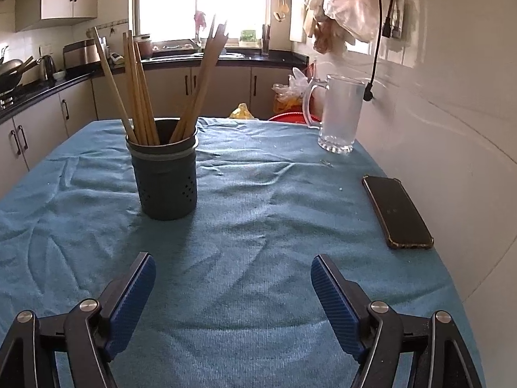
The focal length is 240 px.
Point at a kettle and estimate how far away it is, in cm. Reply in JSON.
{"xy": [46, 63], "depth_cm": 123.6}
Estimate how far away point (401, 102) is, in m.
0.466
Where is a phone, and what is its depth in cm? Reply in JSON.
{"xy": [401, 221], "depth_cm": 27.9}
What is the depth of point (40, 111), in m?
0.927
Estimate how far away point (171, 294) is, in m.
0.206
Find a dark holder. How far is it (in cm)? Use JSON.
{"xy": [165, 173], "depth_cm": 25.0}
